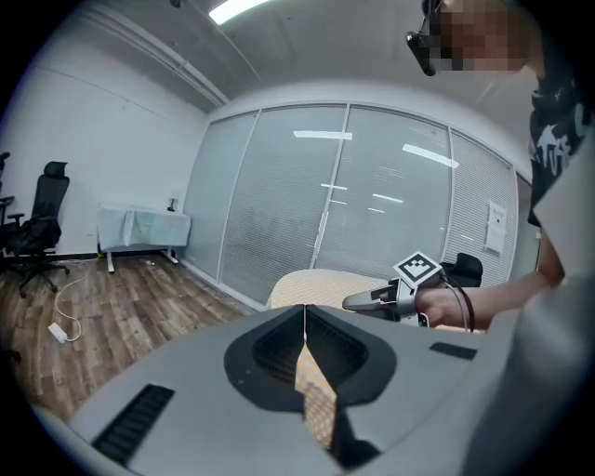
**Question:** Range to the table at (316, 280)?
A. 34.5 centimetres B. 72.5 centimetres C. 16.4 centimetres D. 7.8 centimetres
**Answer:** B. 72.5 centimetres

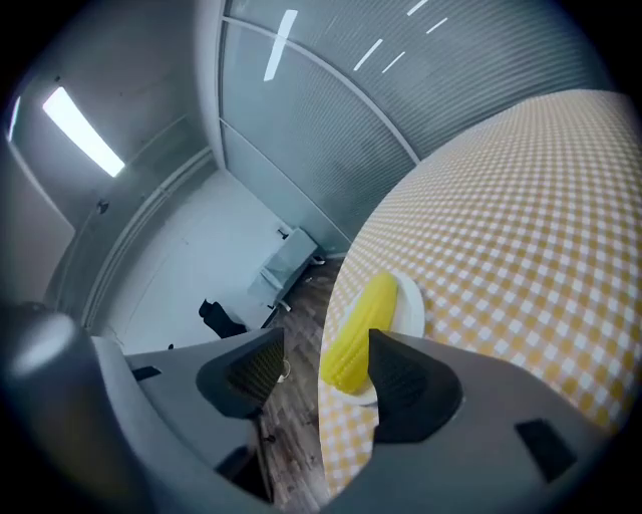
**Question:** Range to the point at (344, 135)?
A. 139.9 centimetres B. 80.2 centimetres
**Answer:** B. 80.2 centimetres

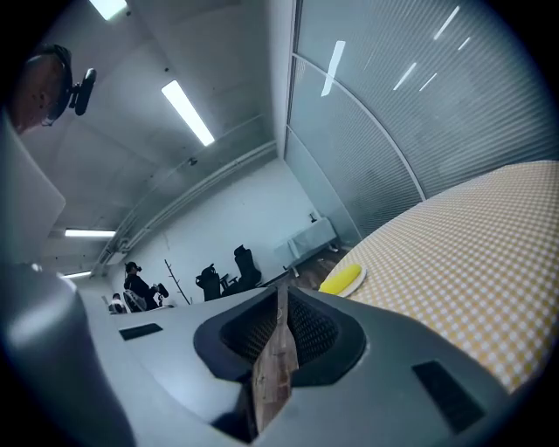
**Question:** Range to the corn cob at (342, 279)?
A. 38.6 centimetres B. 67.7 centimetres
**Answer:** A. 38.6 centimetres

